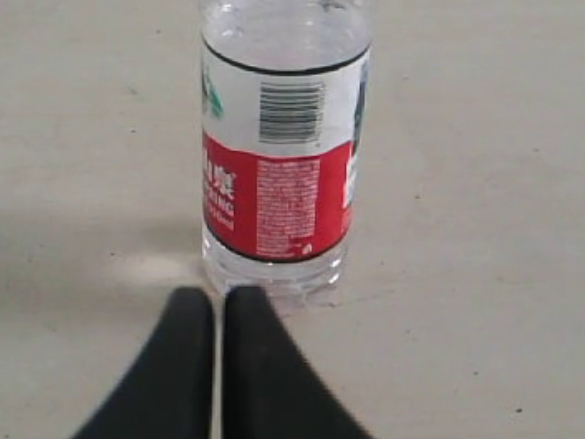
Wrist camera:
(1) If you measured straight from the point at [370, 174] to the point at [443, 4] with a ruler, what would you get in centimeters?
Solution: 22.1
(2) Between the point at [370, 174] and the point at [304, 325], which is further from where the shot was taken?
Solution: point at [370, 174]
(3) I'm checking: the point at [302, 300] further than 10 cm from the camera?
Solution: yep
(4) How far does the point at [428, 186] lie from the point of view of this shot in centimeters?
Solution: 42.5
